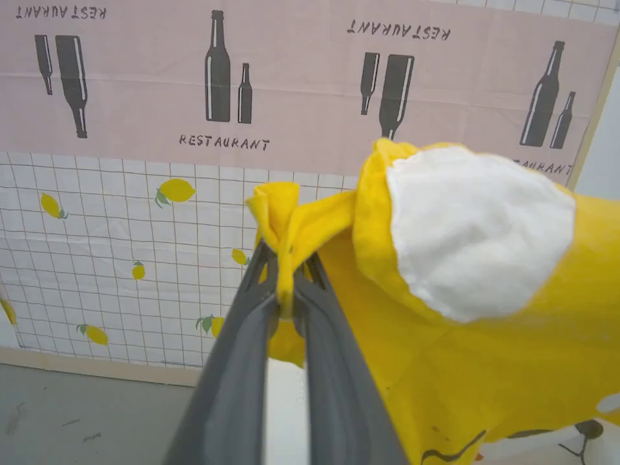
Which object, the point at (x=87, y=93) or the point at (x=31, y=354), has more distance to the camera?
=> point at (x=31, y=354)
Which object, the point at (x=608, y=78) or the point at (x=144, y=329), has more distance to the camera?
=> point at (x=144, y=329)
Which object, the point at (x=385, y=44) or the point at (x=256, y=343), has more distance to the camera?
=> point at (x=385, y=44)
